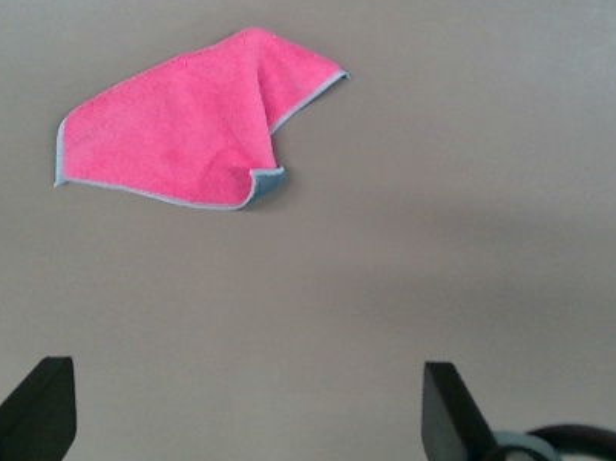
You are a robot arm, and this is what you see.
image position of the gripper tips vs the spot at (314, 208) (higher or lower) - Lower.
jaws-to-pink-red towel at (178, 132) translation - 9.4 centimeters left / 3.6 centimeters up / 40.8 centimeters forward.
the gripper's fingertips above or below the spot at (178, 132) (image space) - Below.
